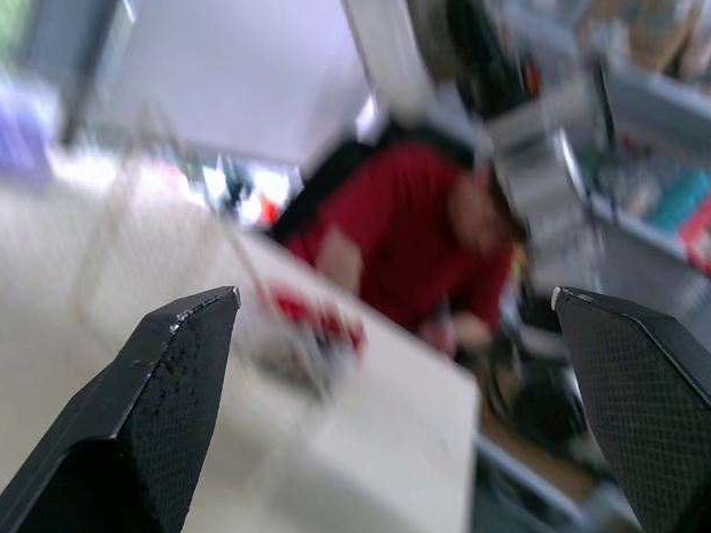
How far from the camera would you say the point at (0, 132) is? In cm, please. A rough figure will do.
about 52 centimetres
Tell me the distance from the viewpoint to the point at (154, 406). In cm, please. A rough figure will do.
about 6 centimetres
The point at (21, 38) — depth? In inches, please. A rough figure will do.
about 34 inches
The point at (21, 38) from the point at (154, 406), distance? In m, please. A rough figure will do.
about 1.10 metres
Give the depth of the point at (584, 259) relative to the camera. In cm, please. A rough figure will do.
about 29 centimetres
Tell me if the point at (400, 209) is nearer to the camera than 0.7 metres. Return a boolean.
false
